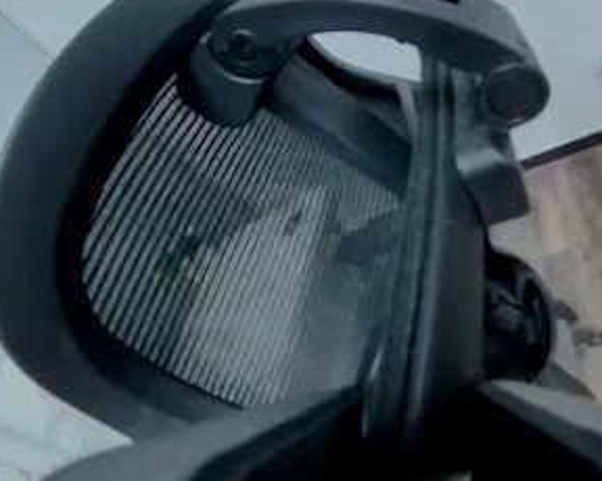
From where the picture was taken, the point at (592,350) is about 24.3 in away.
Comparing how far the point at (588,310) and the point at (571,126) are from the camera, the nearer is the point at (588,310).
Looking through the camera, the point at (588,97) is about 28.6 in away.
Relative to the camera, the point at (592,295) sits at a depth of 26.6 in.
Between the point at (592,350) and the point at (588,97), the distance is 34.2 in.
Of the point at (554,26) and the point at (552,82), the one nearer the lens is the point at (554,26).
